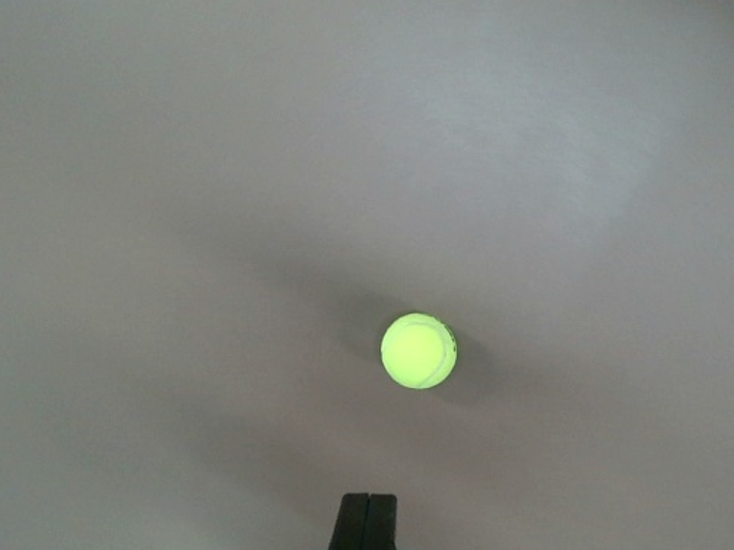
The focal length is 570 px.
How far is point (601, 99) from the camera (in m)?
0.475
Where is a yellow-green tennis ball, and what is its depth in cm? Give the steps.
Position in the image: (419, 343)
Edge pixels: (381, 351), (456, 351)
Size in the image = 456 - 381 = 75 px
Real size ~ 6.1 cm
Depth = focal length * real size / size in the image = 570 * 6.1 / 75 = 46.4 cm
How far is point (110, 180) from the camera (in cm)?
52.9
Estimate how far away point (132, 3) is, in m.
0.495
